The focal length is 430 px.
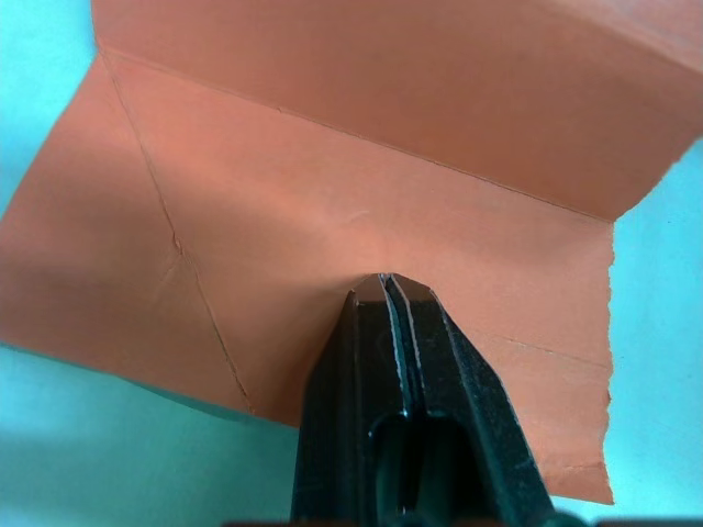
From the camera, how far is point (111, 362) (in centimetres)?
8.5

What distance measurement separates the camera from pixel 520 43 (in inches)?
3.22

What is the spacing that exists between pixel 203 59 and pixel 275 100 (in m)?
0.019

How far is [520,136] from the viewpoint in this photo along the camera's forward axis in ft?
0.336

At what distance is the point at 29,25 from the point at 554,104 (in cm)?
12.9

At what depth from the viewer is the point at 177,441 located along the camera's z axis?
86 millimetres

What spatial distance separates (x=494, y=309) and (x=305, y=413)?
6.0 centimetres

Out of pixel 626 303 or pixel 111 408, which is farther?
pixel 626 303

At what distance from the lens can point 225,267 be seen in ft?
0.310

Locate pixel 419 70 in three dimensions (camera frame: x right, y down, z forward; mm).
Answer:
(14, -41, 92)

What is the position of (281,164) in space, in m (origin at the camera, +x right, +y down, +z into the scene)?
(-0.017, -0.024, 0.106)

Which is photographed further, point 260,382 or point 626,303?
point 626,303

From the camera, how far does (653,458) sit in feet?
0.336

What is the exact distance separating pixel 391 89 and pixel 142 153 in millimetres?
59

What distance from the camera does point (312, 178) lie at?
0.106 m

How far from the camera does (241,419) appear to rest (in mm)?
86

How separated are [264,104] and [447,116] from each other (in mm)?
46

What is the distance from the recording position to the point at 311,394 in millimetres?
66

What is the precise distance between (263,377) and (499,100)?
0.078 meters

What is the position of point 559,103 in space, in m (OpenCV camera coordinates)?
(0.045, -0.034, 0.093)
